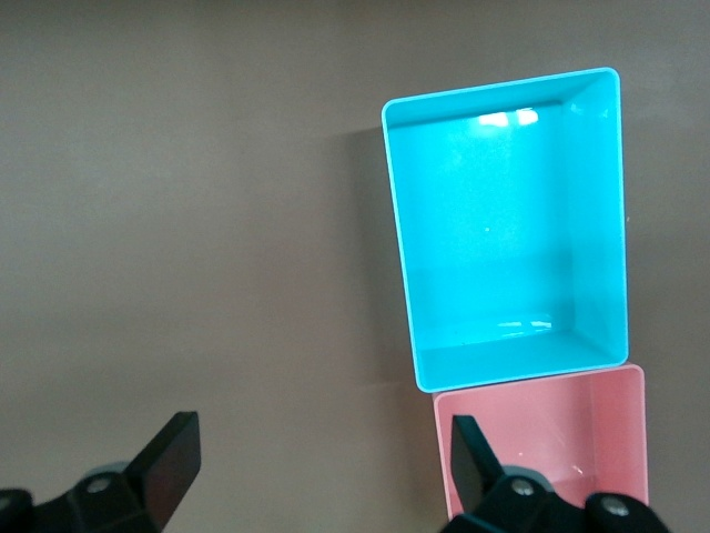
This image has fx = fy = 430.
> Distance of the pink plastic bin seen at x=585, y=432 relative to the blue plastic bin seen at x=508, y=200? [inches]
13.6
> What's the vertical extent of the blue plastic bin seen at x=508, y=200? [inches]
3.7
